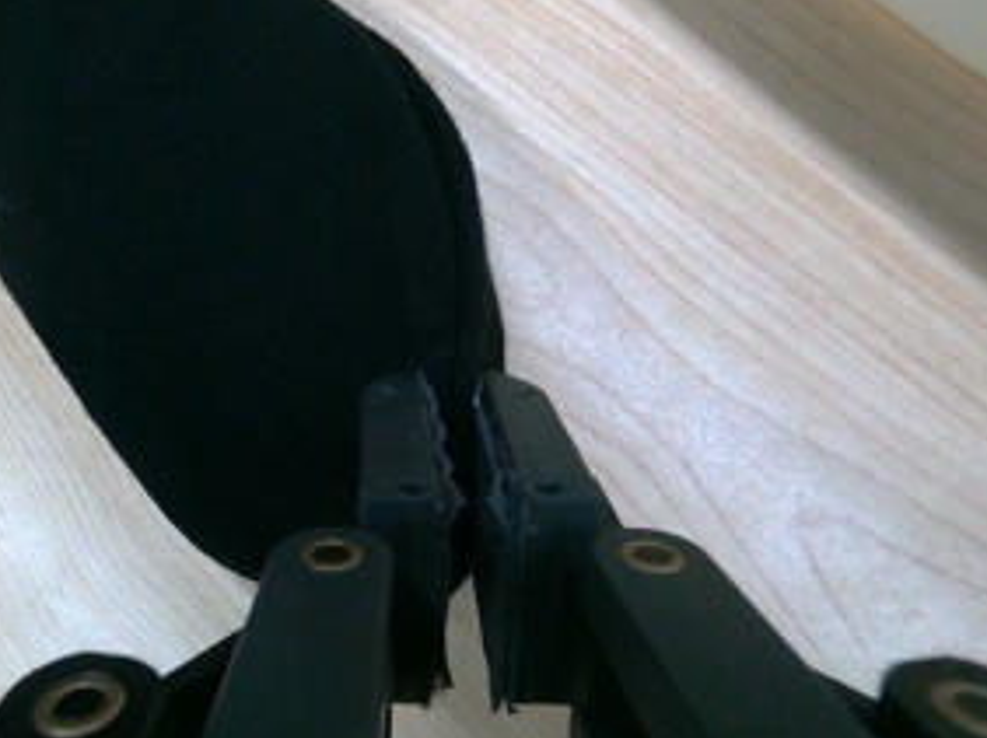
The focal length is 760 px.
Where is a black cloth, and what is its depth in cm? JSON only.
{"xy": [190, 148], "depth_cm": 13.3}
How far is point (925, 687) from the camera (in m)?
0.055
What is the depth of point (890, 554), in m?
0.117
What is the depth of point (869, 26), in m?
0.130
